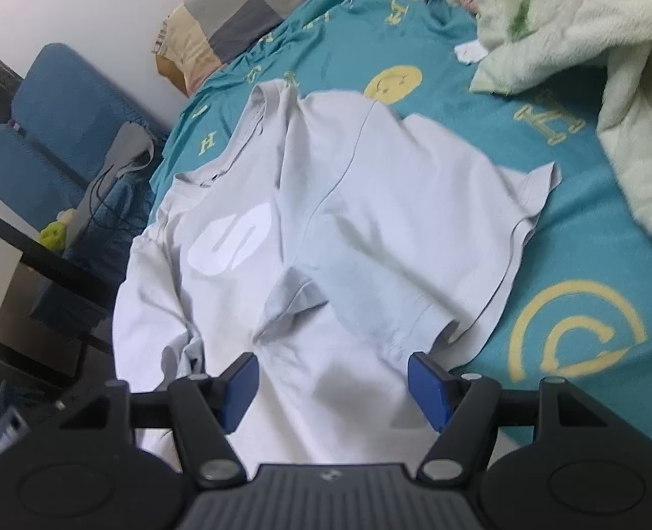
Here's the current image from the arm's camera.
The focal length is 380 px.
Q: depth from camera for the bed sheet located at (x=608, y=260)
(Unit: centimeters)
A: 16.6 cm
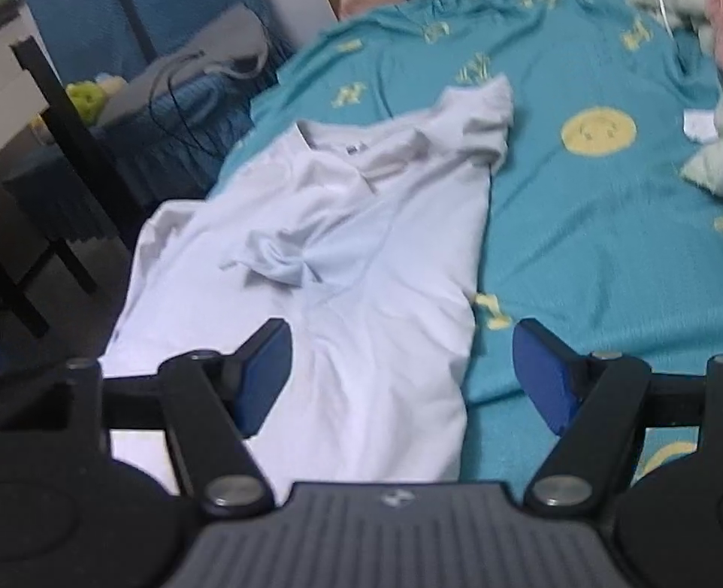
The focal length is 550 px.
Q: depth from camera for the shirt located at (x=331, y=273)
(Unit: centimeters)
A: 41.0 cm
